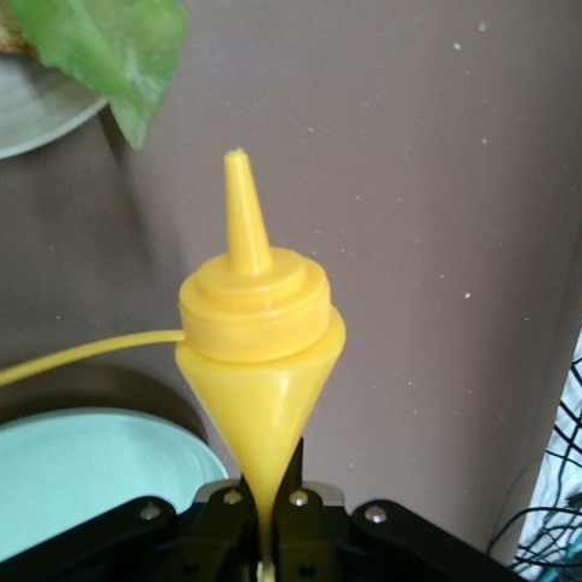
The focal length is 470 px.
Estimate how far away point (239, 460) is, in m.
0.12
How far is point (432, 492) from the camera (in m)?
0.48
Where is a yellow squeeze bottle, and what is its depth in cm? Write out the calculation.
Location: (257, 352)
Edge pixels: (179, 343), (323, 386)
Apparent size = √((323 - 179)² + (386 - 343)²) = 150 px
Physical size ≈ 4.0 cm
Distance from the camera = focal length × physical size / apparent size = 470 × 4.0 / 150 = 12.5 cm
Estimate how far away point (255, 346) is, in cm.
11.6
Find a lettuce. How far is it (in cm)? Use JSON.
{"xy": [118, 45], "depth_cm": 18.4}
